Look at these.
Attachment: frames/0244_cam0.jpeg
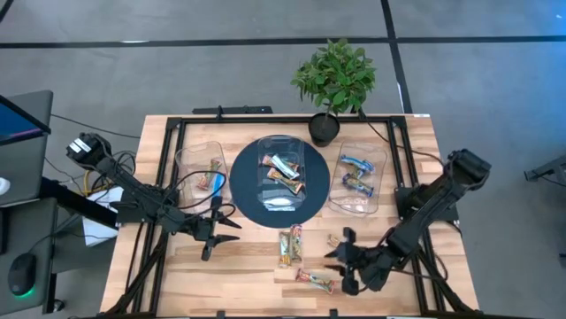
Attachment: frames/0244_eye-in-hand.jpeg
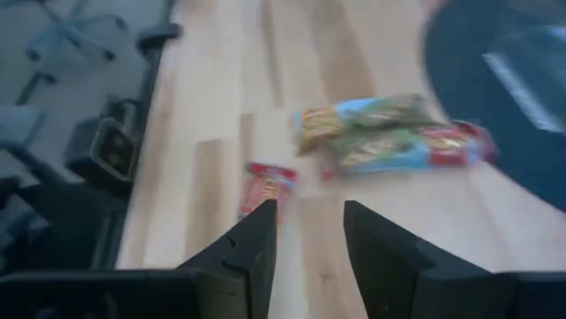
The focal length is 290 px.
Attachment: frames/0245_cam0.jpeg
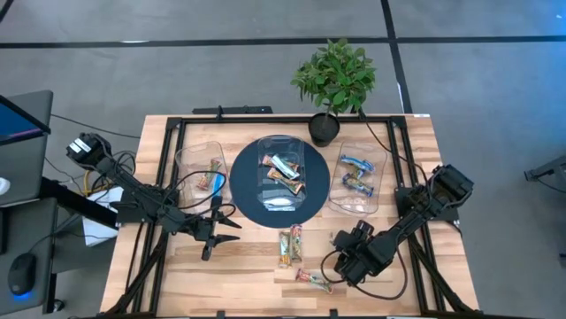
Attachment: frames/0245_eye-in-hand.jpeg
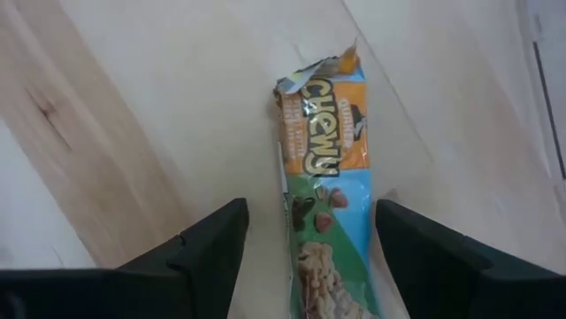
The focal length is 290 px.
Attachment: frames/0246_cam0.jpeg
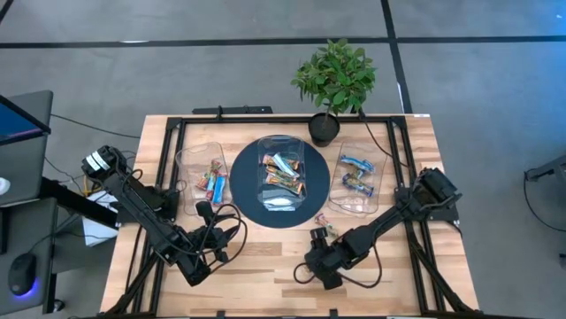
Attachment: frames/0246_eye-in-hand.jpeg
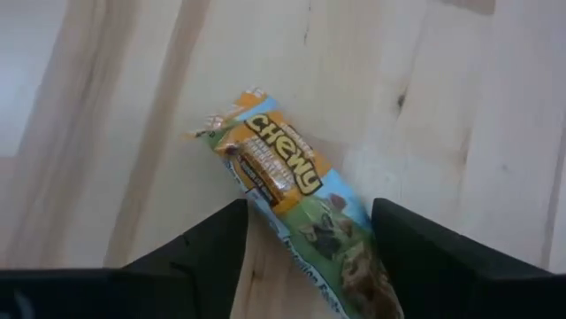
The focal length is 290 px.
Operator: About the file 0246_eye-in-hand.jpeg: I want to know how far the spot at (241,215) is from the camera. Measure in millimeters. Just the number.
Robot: 96
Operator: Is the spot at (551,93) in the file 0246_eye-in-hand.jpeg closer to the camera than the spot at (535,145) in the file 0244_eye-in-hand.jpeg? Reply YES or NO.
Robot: YES
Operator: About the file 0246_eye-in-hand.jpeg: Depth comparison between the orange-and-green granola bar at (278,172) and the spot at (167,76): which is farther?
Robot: spot at (167,76)
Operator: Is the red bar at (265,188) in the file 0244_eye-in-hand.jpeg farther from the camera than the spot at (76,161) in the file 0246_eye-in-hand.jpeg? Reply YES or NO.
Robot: YES
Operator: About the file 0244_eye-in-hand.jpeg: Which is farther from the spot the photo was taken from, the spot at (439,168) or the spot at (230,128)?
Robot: spot at (230,128)
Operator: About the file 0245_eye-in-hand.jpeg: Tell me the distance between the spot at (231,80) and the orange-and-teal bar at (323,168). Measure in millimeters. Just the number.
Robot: 48
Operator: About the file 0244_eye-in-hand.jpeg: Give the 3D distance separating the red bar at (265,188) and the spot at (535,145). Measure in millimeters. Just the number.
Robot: 214
